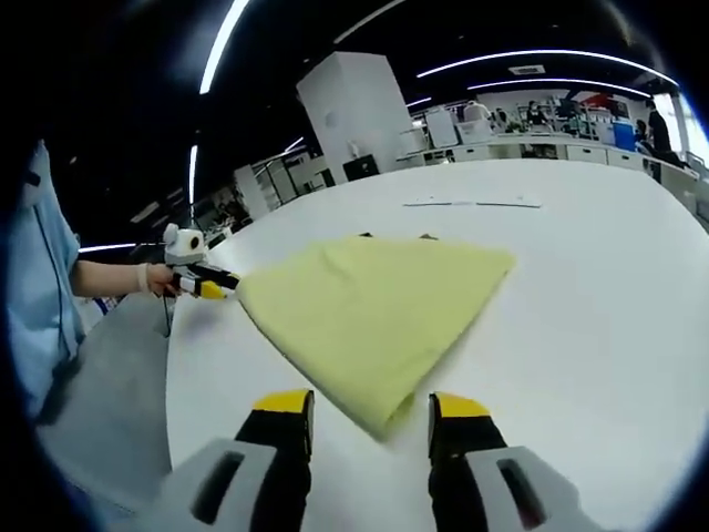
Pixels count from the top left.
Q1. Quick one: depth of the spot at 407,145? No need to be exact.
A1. 91 inches

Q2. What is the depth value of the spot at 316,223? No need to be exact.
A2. 25 inches

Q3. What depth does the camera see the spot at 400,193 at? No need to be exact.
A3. 24 inches

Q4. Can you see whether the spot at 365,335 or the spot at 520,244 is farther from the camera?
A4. the spot at 520,244

